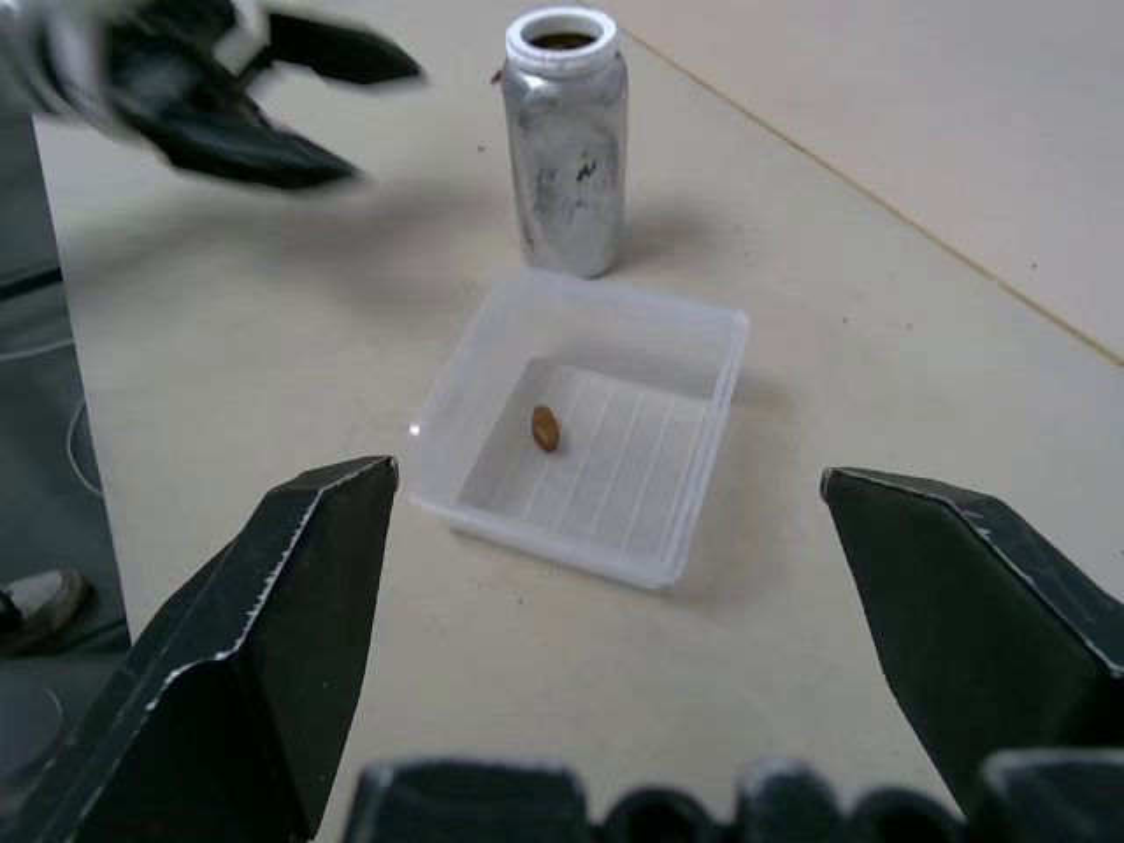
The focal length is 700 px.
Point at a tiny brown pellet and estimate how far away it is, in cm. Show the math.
Position in the image: (547, 429)
Edges: (547, 406), (547, 452)
Apparent size = 452 − 406 = 46 px
Real size ≈ 1.9 cm
Depth = focal length × real size ÷ apparent size = 700 × 1.9 ÷ 46 = 28.9 cm
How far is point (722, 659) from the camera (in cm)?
22.4
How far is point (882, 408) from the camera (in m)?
0.28
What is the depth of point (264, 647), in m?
0.06
